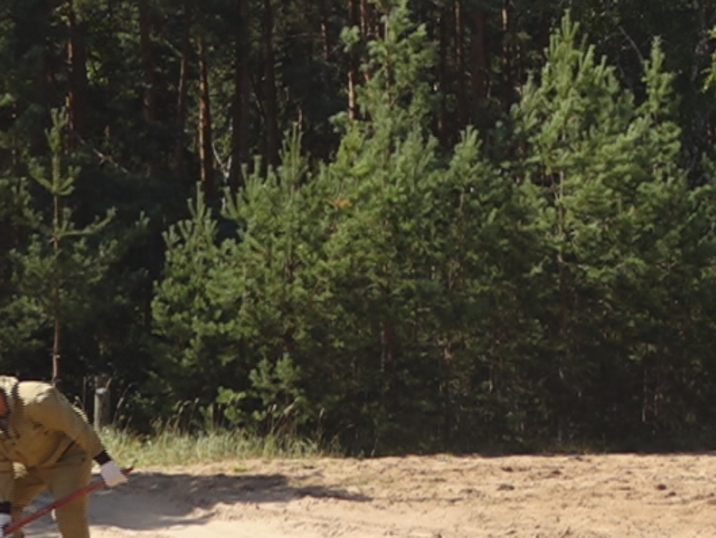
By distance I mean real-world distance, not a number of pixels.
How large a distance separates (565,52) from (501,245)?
148 inches

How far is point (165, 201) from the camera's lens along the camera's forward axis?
30.5 metres

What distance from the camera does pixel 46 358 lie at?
27707mm

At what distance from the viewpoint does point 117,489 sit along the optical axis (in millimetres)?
16964

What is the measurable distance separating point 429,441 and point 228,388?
302cm

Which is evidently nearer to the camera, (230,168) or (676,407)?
(676,407)

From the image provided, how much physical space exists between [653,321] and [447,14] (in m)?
14.6

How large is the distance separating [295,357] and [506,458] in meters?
3.37

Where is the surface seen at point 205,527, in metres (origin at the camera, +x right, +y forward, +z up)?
(-1.35, 14.23, -2.27)

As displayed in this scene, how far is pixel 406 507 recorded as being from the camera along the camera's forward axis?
51.3ft

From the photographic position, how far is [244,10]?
3437cm

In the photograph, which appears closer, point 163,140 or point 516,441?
point 516,441

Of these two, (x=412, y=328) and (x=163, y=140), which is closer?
(x=412, y=328)

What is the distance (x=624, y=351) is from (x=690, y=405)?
7.05 ft

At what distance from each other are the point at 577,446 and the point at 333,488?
792 cm

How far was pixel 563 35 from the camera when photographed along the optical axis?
26.2 m

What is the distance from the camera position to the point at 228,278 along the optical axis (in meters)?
22.8

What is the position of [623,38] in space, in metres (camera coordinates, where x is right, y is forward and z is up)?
(5.71, 35.06, 4.97)

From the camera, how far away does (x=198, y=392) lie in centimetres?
2404

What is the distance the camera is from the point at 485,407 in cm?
2405

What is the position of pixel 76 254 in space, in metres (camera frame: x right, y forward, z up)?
(-4.55, 25.86, 0.24)
